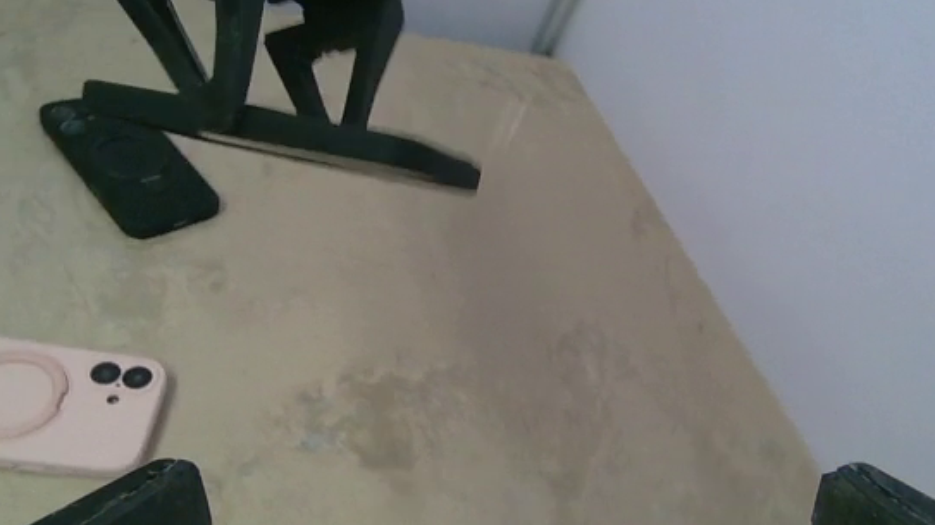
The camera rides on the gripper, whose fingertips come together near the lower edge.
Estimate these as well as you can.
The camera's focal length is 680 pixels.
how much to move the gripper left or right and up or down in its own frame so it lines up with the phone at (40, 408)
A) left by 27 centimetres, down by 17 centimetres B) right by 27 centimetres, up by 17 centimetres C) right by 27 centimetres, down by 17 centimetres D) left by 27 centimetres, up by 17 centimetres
A) left by 27 centimetres, down by 17 centimetres
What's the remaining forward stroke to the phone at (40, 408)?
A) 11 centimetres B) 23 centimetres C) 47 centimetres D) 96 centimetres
B) 23 centimetres
